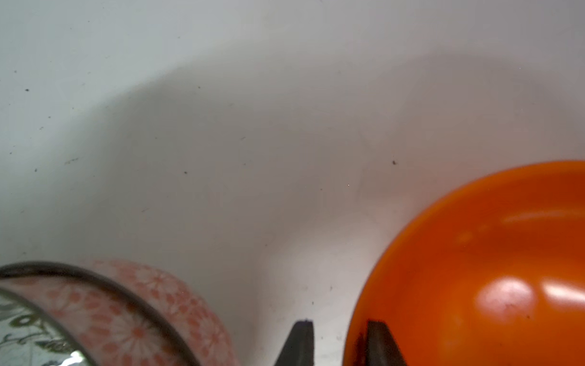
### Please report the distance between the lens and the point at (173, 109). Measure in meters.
0.153 meters

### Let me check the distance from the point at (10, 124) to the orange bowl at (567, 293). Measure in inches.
9.8 inches

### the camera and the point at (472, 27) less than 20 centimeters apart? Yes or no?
Yes

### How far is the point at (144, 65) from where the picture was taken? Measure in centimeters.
15.5 centimeters

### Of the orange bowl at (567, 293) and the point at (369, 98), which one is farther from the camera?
The point at (369, 98)

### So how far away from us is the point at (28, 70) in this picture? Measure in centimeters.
17.2 centimeters

